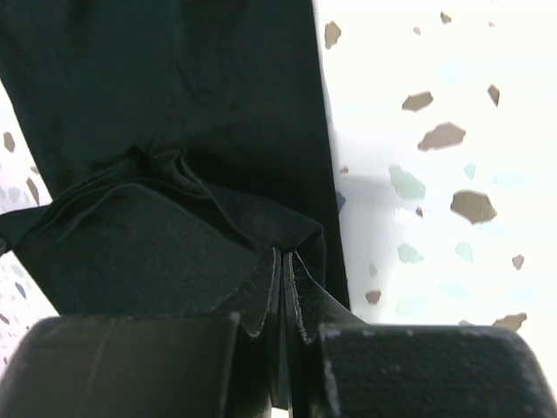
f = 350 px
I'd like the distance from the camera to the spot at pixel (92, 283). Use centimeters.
27.5 centimeters.
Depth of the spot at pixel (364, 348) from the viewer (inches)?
1.3 inches.
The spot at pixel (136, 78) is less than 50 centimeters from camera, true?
Yes.
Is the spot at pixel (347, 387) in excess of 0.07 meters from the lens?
No.
